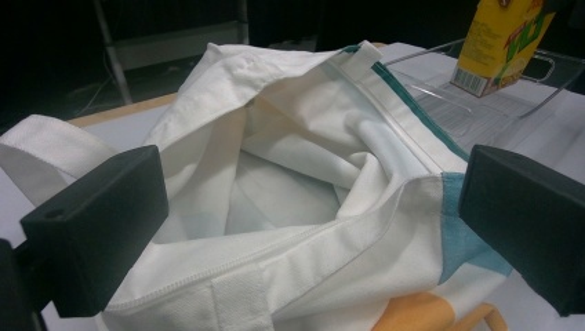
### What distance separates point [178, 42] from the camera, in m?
1.713 m

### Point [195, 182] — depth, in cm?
24.7 cm

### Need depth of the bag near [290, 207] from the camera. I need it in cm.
27.3 cm

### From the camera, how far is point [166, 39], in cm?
166.3 cm

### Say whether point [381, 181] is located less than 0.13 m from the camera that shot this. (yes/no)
no

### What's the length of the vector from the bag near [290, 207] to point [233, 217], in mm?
57 mm

